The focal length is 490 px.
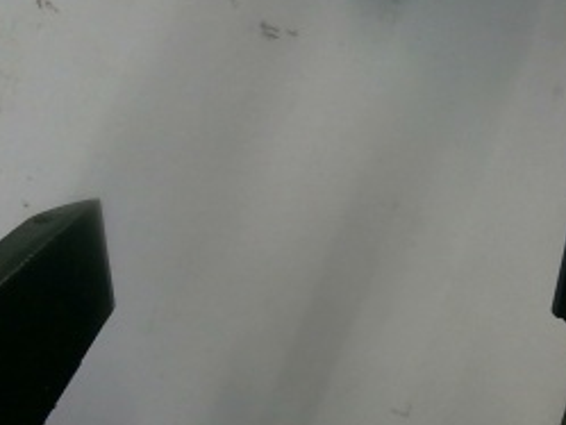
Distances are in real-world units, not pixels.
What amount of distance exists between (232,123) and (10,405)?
0.494 feet

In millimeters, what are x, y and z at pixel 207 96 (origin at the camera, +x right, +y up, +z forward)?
(-31, 48, 204)

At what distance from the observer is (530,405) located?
19.4cm

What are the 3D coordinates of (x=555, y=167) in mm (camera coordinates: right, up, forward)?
(112, 19, 201)

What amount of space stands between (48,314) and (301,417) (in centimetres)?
14.1

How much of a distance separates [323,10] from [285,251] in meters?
0.103

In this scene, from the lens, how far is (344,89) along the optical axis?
204 millimetres

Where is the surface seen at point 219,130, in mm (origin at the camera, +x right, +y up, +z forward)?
(-26, 34, 203)

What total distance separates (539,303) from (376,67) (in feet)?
0.381

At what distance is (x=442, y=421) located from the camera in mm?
193

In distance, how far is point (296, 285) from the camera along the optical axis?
0.648 ft

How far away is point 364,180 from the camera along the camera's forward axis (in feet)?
0.658

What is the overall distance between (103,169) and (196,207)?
42 mm

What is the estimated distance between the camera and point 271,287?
197 millimetres

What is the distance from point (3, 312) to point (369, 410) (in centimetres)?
16.0

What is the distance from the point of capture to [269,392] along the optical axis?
0.637ft

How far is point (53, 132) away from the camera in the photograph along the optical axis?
20.3 centimetres

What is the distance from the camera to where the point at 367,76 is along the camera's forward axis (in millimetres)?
204
